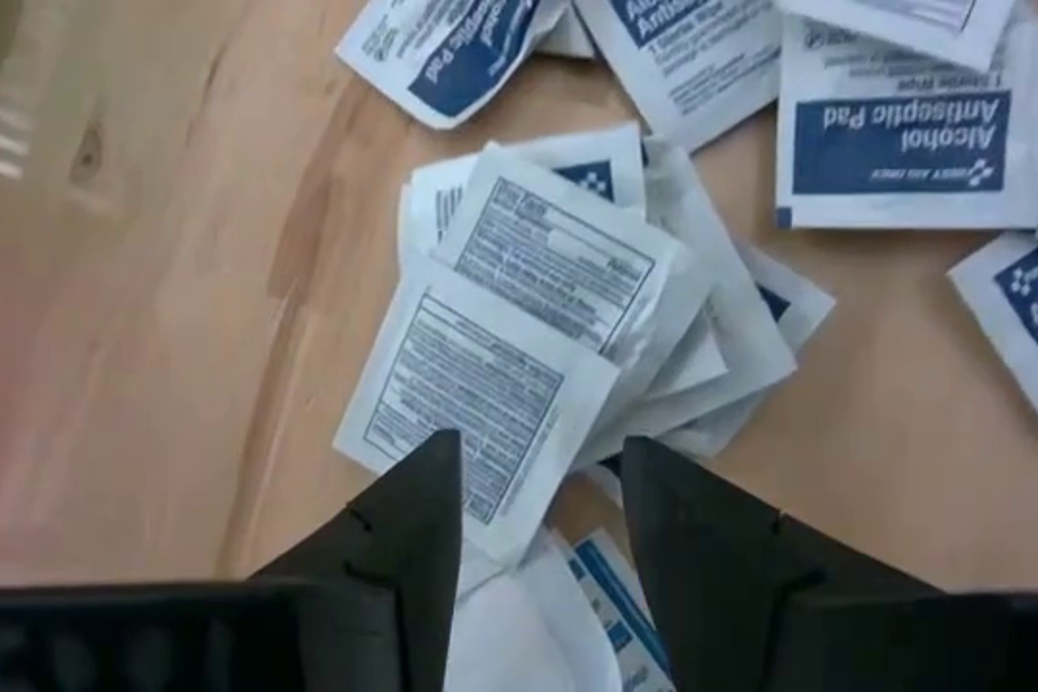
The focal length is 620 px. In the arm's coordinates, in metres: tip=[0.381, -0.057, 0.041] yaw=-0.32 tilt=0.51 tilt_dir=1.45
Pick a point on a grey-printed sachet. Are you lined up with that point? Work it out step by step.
Grey-printed sachet: at (483, 391)
Where the gripper would land: (548, 459)
Error right in the image ≈ -0.013 m
Error up in the image ≈ 0.014 m
Image right, in the arm's axes = (cos(yaw), sin(yaw)) = (cos(-0.32), sin(-0.32)) = (0.949, -0.315)
Image up, in the arm's axes = (-sin(yaw), cos(yaw)) = (0.315, 0.949)
Move = error right × image right + error up × image up = -0.013 × (0.949, -0.315) + 0.014 × (0.315, 0.949) = (-0.008, 0.017) m
Goal = tip + move = (0.381, -0.057) + (-0.008, 0.017) = (0.373, -0.040) m
Distance to move = √((-0.008)² + 0.017²) = 0.019 m
Lined up (within 0.02 m)? 0.019 < 0.02, so yes
